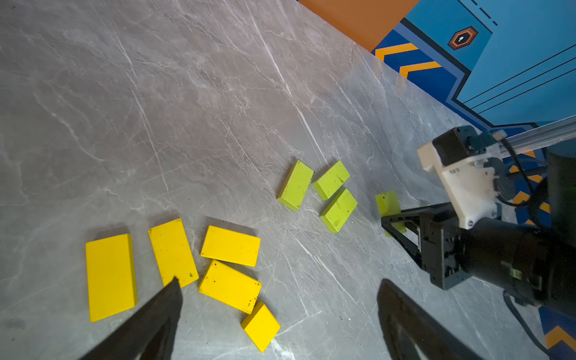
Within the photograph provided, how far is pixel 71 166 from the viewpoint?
0.192 meters

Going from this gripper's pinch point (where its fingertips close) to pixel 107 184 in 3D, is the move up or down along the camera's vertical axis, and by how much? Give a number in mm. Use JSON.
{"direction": "up", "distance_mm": 43}

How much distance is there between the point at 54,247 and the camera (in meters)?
0.174

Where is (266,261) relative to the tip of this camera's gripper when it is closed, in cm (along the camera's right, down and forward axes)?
(-1.8, 4.5, 14.8)

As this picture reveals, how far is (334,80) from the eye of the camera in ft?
1.259

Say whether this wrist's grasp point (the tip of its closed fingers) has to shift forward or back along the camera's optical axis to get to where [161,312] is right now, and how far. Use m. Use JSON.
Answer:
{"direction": "back", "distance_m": 0.020}

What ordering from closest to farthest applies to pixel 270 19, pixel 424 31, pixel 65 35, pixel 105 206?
pixel 105 206 → pixel 65 35 → pixel 270 19 → pixel 424 31

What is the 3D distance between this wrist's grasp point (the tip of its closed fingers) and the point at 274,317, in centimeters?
15.2

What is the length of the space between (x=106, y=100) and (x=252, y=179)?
0.177 metres

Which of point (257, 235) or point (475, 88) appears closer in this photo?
point (257, 235)

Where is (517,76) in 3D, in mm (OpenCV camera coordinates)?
(552, -220, 471)

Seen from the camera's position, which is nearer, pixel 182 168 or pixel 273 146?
pixel 182 168

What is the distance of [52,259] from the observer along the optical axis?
0.562ft

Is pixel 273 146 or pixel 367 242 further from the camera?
pixel 367 242

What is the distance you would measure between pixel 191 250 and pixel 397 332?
0.195m

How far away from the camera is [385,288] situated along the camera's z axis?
9.2cm

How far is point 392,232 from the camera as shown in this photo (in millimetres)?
293

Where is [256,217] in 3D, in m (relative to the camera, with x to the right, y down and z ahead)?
(-0.032, 0.048, 0.253)

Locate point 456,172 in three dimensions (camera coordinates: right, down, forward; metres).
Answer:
(0.181, -0.005, 0.209)

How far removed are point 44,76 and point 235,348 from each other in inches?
12.72

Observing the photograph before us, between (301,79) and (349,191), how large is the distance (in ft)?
0.641

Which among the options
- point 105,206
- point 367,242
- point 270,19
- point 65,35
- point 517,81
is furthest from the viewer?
point 517,81

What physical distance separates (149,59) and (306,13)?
1.019ft

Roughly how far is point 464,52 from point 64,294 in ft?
2.410

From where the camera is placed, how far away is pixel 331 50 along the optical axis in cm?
40.2

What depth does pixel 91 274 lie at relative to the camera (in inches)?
6.62

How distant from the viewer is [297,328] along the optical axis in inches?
9.39
